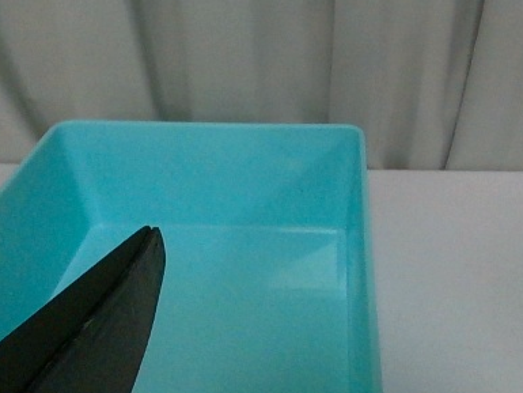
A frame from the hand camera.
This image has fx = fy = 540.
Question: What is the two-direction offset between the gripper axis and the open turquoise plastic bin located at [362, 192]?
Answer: 0.016 meters to the right, 0.151 meters down.

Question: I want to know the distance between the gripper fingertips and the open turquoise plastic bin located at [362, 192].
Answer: 0.255 meters.

